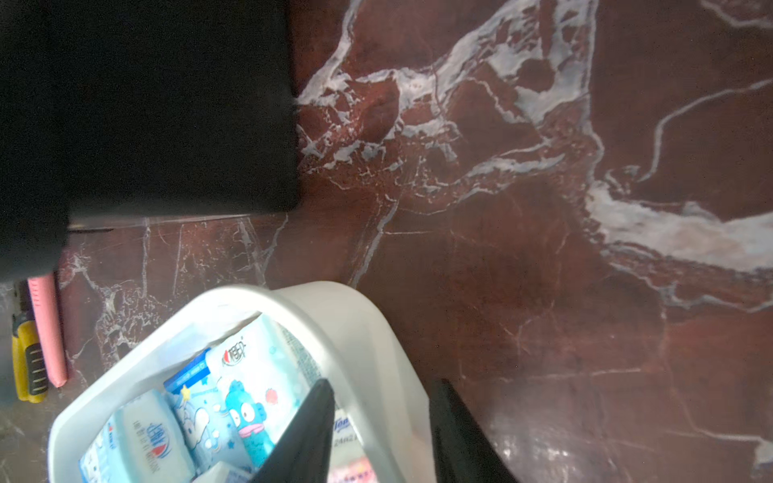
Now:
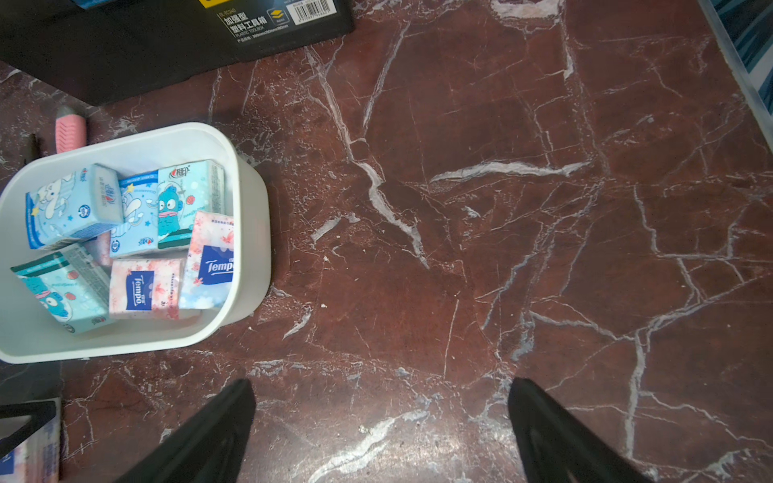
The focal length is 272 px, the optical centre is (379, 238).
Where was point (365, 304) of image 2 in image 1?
out of view
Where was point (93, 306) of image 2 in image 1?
out of view
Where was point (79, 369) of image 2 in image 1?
out of view
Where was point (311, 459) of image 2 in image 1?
out of view
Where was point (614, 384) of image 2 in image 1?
out of view
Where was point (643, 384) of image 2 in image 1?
out of view
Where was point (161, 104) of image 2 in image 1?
[103, 249]
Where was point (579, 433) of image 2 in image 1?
on the gripper
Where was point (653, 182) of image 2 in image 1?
out of view
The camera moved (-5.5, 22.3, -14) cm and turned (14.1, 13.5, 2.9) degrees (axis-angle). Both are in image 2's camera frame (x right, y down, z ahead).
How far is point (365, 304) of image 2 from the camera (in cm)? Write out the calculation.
In image 1: out of view, so can't triangulate
Depth ≈ 24.2 cm
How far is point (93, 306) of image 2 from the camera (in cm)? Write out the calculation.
In image 1: out of view, so can't triangulate
Depth ≈ 24.7 cm
